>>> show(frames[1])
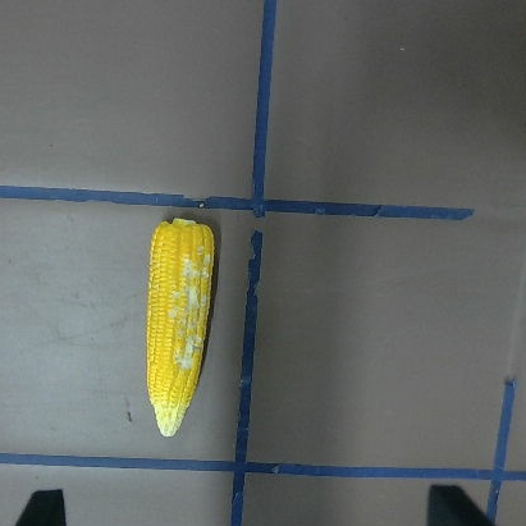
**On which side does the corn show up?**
left

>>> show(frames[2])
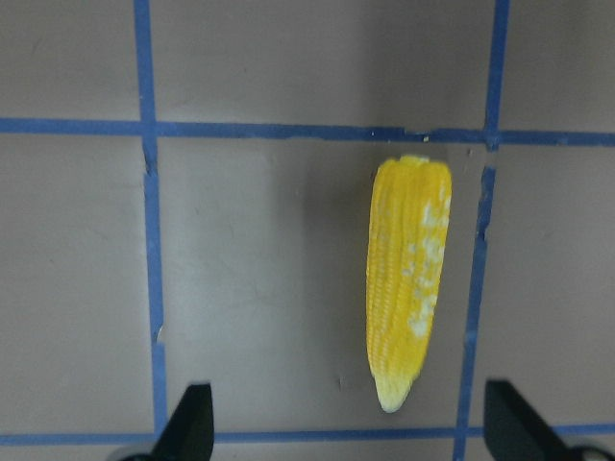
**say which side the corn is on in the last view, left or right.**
right

